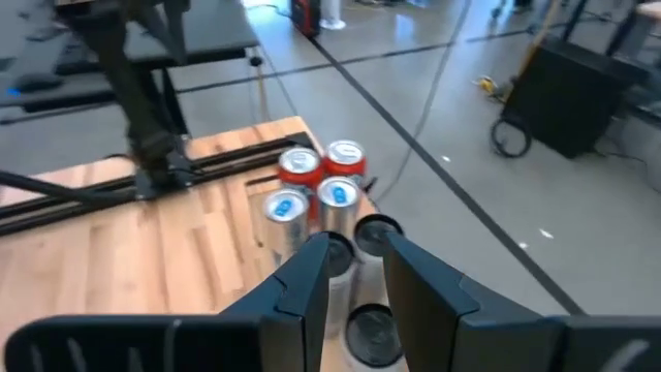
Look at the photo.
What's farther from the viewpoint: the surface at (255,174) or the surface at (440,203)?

the surface at (440,203)

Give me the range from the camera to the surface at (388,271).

0.10 m

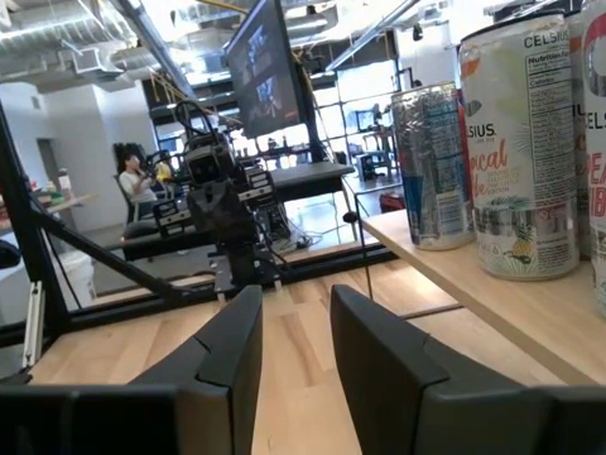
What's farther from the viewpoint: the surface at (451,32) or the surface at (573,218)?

the surface at (451,32)

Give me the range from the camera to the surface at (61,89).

4.39 m

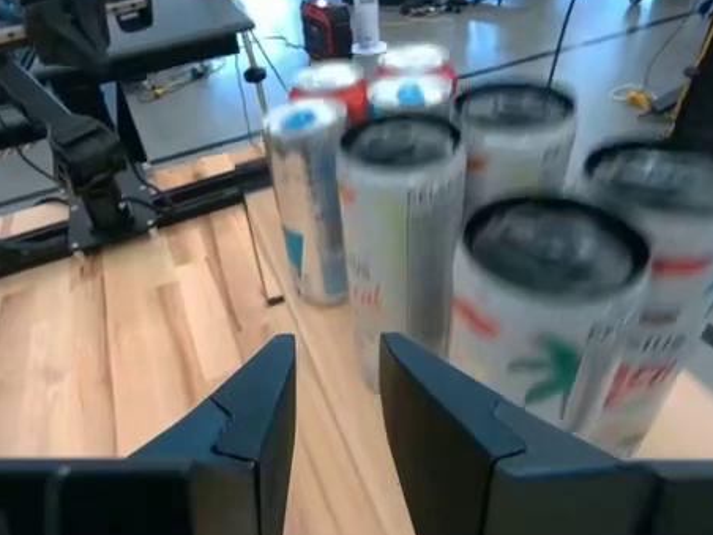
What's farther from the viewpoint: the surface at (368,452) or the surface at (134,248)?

the surface at (134,248)

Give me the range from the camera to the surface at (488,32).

3.84 m

